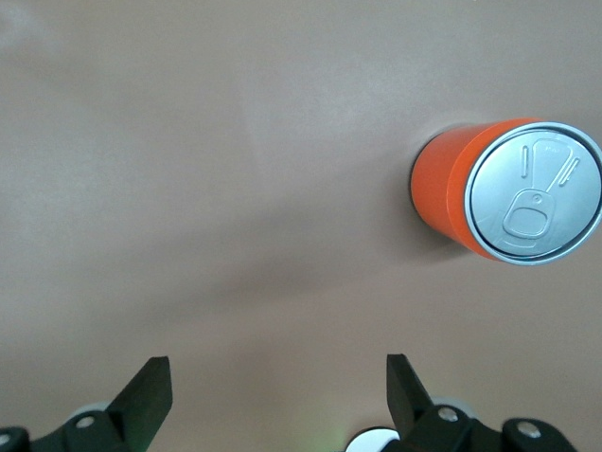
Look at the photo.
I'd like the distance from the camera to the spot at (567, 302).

About 651 mm

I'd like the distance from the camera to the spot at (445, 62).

About 574 mm

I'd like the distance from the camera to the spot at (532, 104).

About 583 mm

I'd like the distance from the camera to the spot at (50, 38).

About 583 mm

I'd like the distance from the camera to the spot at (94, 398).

About 723 mm

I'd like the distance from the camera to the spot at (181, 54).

About 584 mm

